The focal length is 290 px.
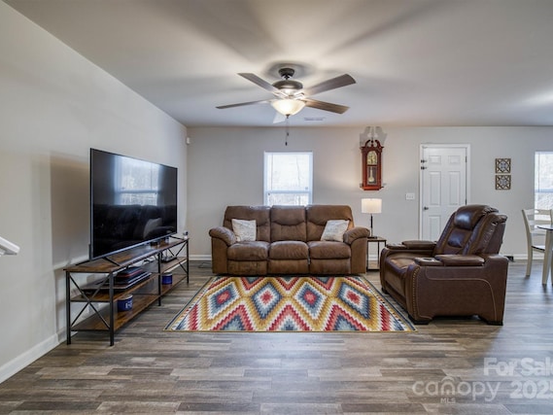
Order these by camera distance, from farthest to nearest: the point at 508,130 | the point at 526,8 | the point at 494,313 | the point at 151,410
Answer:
the point at 508,130, the point at 494,313, the point at 526,8, the point at 151,410

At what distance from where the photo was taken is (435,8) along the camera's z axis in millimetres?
1946

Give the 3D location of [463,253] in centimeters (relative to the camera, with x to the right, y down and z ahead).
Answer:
(190, 47, 302)

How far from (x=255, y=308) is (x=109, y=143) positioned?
7.40 ft

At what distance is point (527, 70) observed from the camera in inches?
115

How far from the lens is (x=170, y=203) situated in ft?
12.1

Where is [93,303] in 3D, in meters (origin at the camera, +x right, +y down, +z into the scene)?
(-1.76, 0.92, 2.81)

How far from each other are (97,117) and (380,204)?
3960 mm

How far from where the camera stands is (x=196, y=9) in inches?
76.4

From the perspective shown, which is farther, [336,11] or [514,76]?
[514,76]

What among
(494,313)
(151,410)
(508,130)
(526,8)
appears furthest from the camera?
(508,130)

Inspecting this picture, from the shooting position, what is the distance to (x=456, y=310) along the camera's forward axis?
8.99 feet

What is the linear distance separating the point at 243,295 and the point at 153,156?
222 cm

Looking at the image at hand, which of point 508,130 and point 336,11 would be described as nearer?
point 336,11

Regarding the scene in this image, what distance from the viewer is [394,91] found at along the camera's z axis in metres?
3.50

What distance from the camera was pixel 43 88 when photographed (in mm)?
2162

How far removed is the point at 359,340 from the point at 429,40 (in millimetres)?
2463

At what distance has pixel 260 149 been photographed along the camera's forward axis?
17.7 feet

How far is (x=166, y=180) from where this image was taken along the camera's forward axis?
354 cm

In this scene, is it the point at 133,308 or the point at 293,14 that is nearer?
the point at 293,14

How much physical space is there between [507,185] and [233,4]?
5734mm

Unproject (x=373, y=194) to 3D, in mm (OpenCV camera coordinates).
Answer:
(1767, -230, 5380)

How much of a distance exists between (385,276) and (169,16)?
3.28m
